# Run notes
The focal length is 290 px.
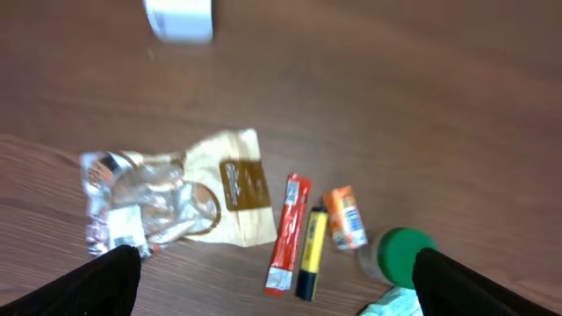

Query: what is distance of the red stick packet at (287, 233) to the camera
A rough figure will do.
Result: Approximately 37 cm.
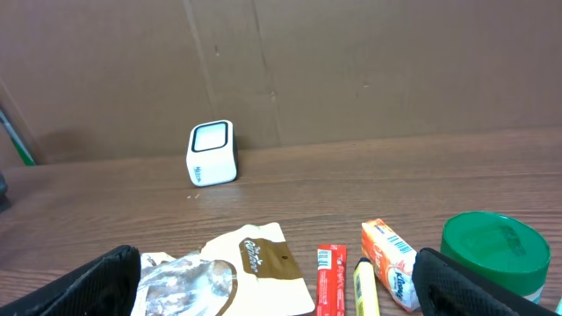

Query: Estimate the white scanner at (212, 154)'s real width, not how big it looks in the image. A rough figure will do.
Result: Approximately 9 cm.
